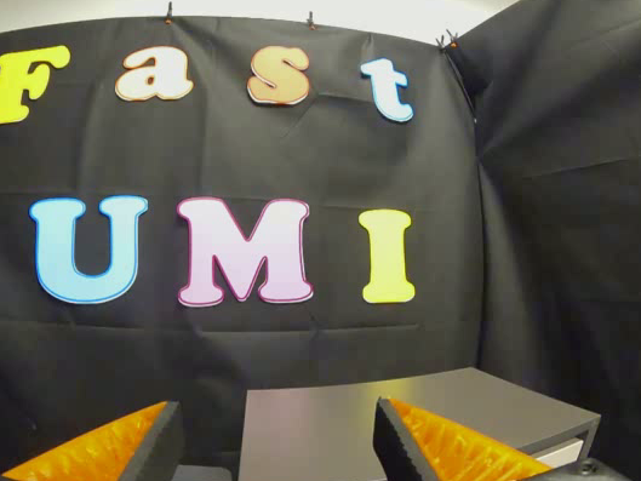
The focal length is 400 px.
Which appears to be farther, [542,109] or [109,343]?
[542,109]

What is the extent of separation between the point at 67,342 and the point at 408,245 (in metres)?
0.98

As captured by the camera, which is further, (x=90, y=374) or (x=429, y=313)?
(x=429, y=313)

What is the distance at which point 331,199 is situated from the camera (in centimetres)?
110.8

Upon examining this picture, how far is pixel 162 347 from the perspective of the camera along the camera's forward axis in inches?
35.19

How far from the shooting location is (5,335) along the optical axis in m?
0.76

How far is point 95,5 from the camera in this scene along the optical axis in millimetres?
1048

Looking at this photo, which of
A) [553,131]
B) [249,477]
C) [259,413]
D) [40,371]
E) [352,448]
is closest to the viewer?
[249,477]

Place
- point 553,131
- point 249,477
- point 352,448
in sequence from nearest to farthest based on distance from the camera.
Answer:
1. point 249,477
2. point 352,448
3. point 553,131

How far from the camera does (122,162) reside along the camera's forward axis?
96.8 centimetres

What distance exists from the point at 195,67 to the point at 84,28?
487 millimetres

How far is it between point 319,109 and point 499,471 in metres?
1.20

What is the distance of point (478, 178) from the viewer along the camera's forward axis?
3.954 ft

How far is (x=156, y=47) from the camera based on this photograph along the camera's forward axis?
106.7 cm

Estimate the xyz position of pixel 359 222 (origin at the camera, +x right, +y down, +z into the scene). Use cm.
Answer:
(11.0, -5.9, 111.3)

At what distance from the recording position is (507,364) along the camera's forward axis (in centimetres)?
99.1

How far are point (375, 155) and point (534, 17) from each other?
2.576ft

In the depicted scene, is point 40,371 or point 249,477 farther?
point 40,371

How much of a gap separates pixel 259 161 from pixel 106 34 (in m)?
0.78

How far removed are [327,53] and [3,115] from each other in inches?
42.92

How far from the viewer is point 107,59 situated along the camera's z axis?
1.01 metres

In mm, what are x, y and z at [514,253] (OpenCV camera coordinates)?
(566, 41, 1062)

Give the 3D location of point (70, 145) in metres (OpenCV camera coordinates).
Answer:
(-0.694, -0.314, 0.932)
